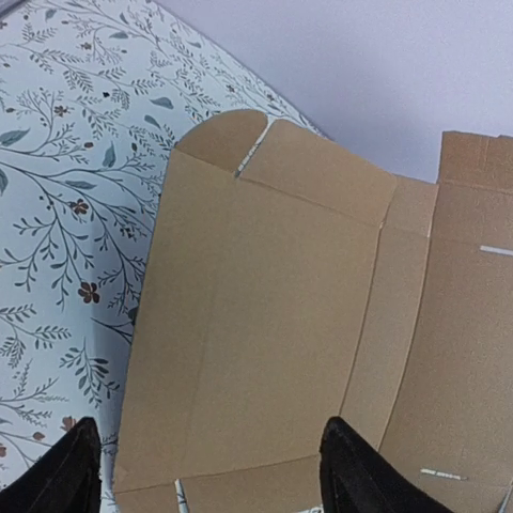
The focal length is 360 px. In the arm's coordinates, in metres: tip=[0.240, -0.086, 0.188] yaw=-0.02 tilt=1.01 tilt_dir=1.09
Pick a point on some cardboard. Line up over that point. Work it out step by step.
Cardboard: pixel (322, 285)
Spot straight below the gripper: (60, 410)
Error right in the picture ~ 0.196 m
Error up in the picture ~ 0.114 m
Picture right, in the arm's axes = (cos(yaw), sin(yaw)) = (cos(-0.02), sin(-0.02)) = (1.000, -0.020)
Picture up, in the arm's axes = (-sin(yaw), cos(yaw)) = (0.020, 1.000)
Move = error right * picture right + error up * picture up = 0.196 * (1.000, -0.020) + 0.114 * (0.020, 1.000) = (0.198, 0.110) m
Goal = tip + move = (0.240, -0.086) + (0.198, 0.110) = (0.438, 0.024) m
Distance to move = sqrt(0.198**2 + 0.110**2) = 0.227 m
Lined up to begin with (within 0.02 m)? 0.227 >= 0.02, so no
